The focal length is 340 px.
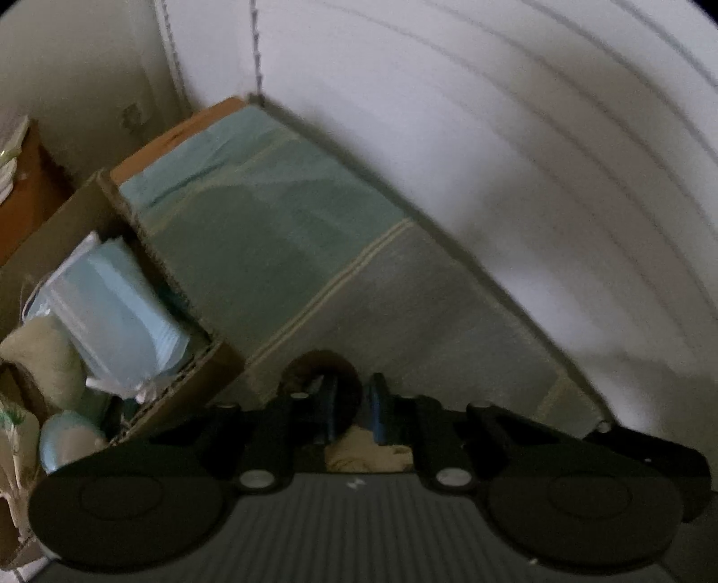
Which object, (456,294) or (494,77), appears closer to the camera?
(494,77)

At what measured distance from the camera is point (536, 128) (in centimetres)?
13.2

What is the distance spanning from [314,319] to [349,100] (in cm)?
16.2

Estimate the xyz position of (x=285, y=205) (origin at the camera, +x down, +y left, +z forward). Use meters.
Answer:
(-0.065, 0.049, 0.220)

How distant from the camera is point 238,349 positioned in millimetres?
182

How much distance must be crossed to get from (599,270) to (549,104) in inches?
3.69

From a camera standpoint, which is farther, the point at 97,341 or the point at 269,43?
the point at 269,43

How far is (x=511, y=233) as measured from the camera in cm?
19.1

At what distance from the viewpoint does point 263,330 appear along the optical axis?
188mm

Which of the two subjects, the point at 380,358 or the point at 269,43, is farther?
the point at 269,43

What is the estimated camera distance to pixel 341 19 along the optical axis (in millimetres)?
163

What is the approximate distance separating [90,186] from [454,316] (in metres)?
0.235

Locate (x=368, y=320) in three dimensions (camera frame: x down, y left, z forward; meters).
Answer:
(0.012, -0.007, 0.194)

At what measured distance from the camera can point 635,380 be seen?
6.47 inches

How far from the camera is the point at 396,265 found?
0.210 metres

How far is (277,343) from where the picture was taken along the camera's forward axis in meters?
0.186

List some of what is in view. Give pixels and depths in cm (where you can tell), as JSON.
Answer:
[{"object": "cardboard box", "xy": [179, 287]}, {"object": "towel-covered table", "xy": [278, 251], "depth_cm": 20.7}]

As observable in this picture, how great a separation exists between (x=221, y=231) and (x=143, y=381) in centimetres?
11.8
